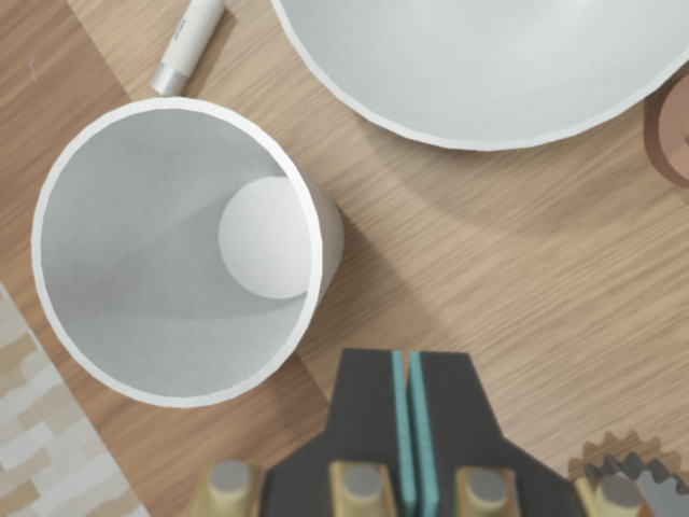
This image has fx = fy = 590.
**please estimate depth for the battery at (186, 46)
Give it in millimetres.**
It's about 269 mm away.

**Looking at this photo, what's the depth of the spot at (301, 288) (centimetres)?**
That's 27.9 cm.

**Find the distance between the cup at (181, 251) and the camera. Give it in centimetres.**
25.3 cm or so.

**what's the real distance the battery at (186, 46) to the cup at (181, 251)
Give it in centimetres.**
About 9.5 cm.

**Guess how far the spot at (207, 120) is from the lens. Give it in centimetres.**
It's 17.8 cm away.

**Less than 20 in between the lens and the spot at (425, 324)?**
yes

